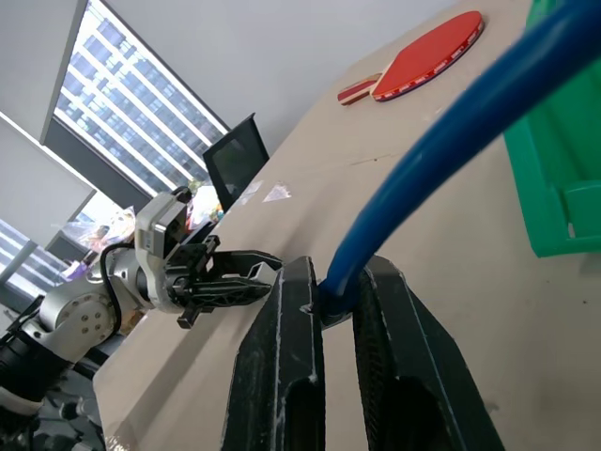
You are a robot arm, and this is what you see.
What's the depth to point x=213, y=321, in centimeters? ~39.2 cm
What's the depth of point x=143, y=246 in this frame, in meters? ~0.313 m
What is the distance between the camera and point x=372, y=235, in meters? ~0.064 m
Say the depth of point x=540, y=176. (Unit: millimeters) ~137 mm
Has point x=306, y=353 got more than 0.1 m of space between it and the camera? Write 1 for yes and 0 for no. 0
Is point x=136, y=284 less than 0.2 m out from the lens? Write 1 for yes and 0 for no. 0
